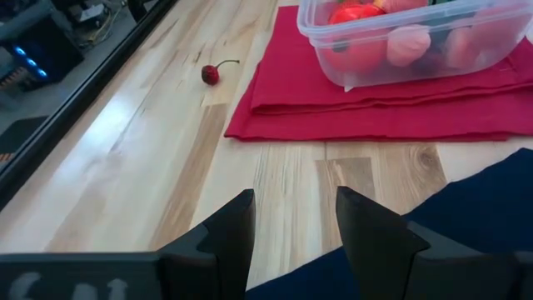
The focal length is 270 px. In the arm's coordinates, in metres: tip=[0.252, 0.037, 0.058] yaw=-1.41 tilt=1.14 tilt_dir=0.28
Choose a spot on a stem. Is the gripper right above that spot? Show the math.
Stem: at (228, 61)
Going straight down, the gripper lands at: (316, 266)
Gap right in the image: about -0.079 m
Gap up in the image: about 0.266 m
Image right, in the arm's axes = (cos(yaw), sin(yaw)) = (cos(-1.41), sin(-1.41)) = (0.160, -0.987)
Image up, in the arm's axes = (-sin(yaw), cos(yaw)) = (0.987, 0.160)
Move = gap right * image right + gap up * image up = -0.079 * (0.160, -0.987) + 0.266 * (0.987, 0.160) = (0.250, 0.121) m
Target = tip + move = (0.252, 0.037) + (0.250, 0.121) = (0.502, 0.158) m
Length of the move = sqrt(0.250^2 + 0.121^2) = 0.278 m
Lined up (within 0.02 m)? 0.278 >= 0.02, so no
